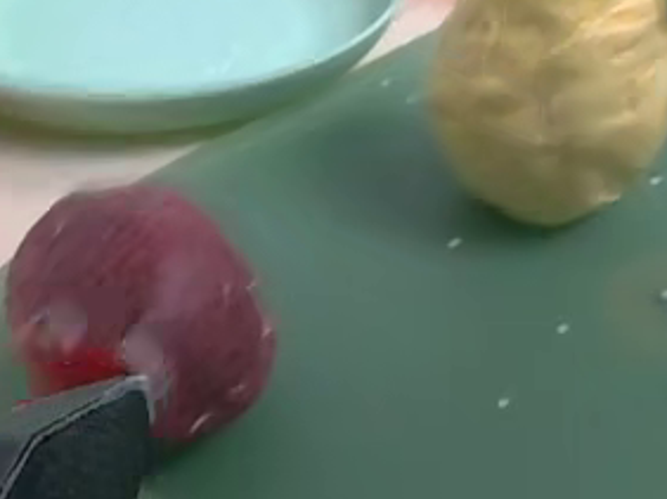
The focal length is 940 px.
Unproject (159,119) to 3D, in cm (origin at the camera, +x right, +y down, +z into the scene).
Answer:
(-5.4, -4.0, 30.2)

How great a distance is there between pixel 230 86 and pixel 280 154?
26 millimetres

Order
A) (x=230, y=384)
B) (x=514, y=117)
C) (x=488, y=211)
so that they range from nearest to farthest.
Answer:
(x=230, y=384)
(x=514, y=117)
(x=488, y=211)

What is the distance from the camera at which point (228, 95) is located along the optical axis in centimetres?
30.2

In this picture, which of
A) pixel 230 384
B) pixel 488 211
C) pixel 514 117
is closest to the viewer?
pixel 230 384

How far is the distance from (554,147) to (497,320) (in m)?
0.046

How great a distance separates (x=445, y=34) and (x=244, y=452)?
12.3cm

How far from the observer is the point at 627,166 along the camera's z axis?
0.246 metres

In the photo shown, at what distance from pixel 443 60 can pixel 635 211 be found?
7.6 cm

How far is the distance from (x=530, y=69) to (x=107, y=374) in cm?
12.6

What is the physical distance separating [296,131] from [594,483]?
0.522 feet

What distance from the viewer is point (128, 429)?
9.4cm

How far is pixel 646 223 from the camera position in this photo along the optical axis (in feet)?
0.893

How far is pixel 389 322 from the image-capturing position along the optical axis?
0.791 ft

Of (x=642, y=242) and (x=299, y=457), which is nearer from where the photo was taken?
(x=299, y=457)

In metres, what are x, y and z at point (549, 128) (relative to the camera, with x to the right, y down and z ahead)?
(0.054, -0.030, 0.236)

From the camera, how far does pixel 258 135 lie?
31.1cm

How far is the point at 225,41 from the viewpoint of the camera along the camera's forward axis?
1.185 ft

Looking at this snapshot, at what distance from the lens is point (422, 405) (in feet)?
0.720

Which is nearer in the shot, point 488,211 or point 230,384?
point 230,384

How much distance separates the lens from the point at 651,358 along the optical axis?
23.1 centimetres

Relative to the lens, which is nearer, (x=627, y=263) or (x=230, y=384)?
(x=230, y=384)

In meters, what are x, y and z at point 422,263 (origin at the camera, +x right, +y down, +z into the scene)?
(0.025, 0.004, 0.259)
